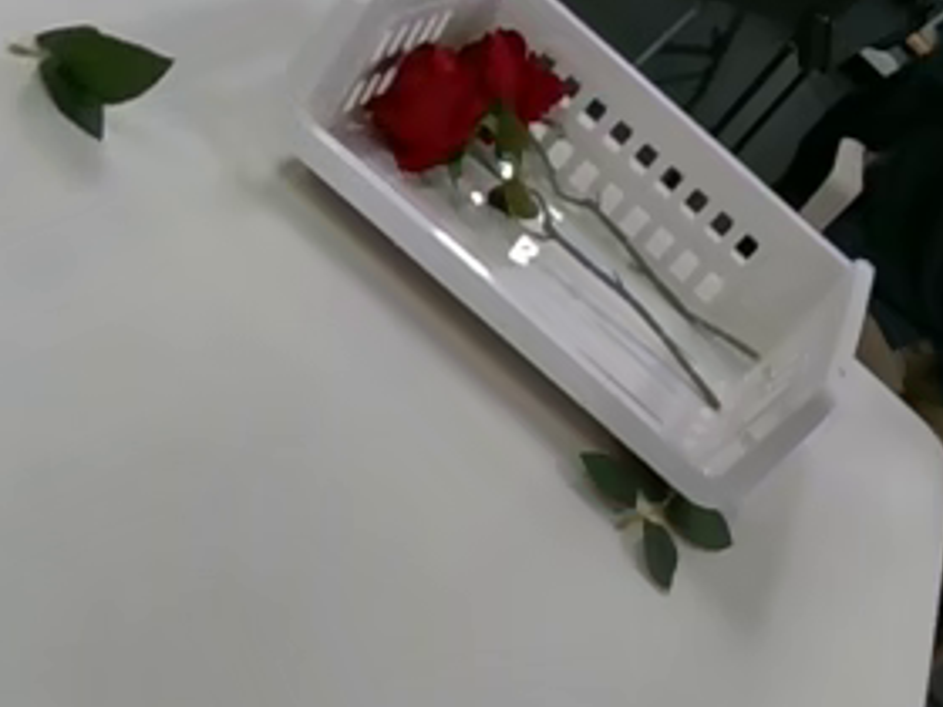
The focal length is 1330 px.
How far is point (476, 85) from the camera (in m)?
0.851
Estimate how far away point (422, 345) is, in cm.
75.9
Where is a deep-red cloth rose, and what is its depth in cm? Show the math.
Position in the image: (422, 112)
Opposite edges: (396, 159), (463, 58)
Size in the image = √((463 - 396)² + (159 - 58)²) = 121 px
True size ≈ 7.7 cm
Depth = focal length × true size / size in the image = 1330 × 7.7 / 121 = 84.6 cm
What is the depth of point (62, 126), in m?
0.688
